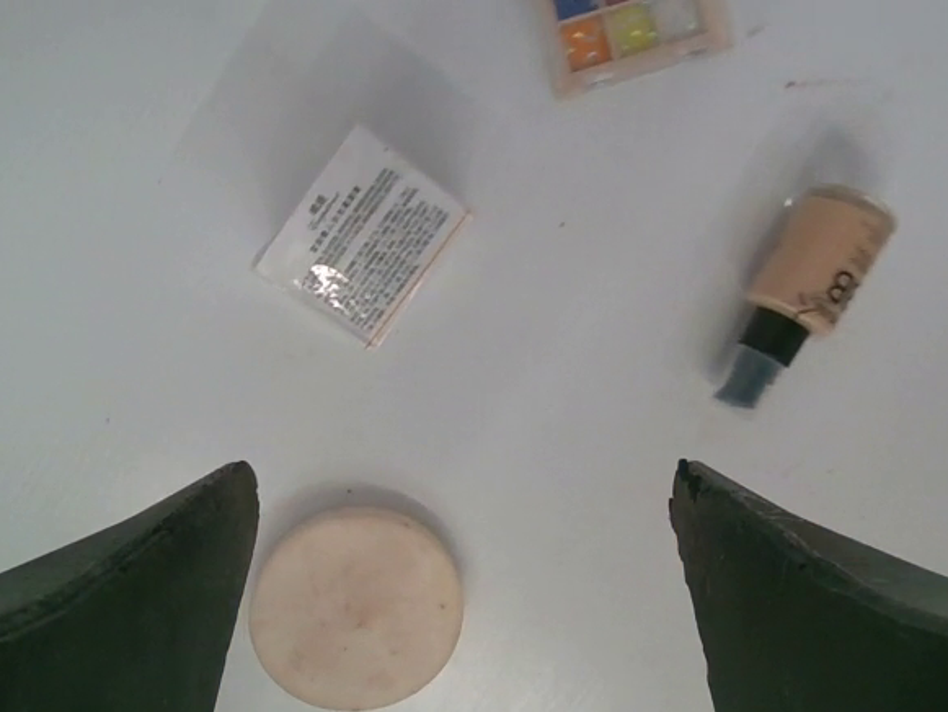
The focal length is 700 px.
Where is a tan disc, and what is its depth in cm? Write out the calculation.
Position in the image: (358, 587)
Edges: (252, 609), (462, 609)
Apparent size = 462 - 252 = 210 px
Actual size ≈ 9.0 cm
Depth = focal length · actual size / apparent size = 700 · 9.0 / 210 = 30.0 cm
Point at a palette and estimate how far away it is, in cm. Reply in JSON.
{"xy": [617, 40], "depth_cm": 27.4}
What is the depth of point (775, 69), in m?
0.284
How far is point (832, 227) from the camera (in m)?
0.266
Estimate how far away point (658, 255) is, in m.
0.293
